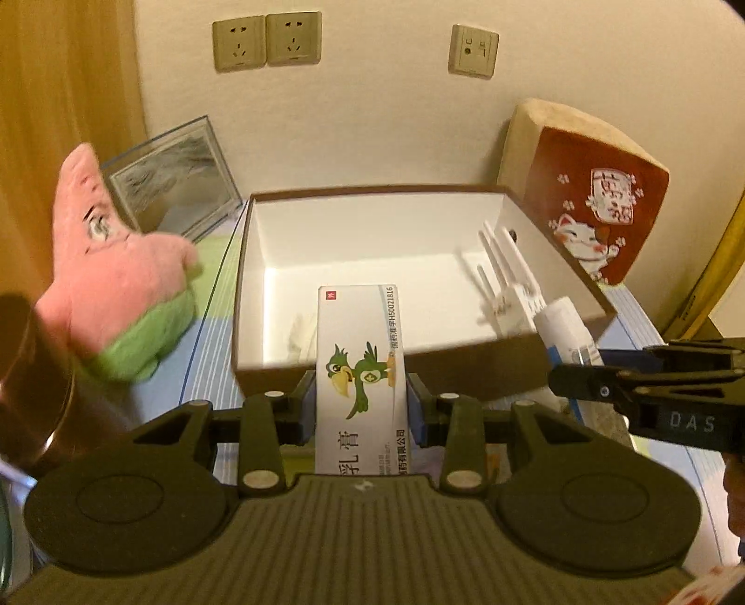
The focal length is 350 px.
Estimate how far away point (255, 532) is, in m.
0.045
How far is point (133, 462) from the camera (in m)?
0.056
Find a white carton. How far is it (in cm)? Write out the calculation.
Pixel: (361, 377)
Edges: (316, 379), (405, 379)
Span in the image = 405 - 316 = 89 px
Actual span ≈ 3.6 cm
Depth = focal length * actual span / span in the image = 350 * 3.6 / 89 = 14.2 cm
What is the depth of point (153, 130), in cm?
46.4
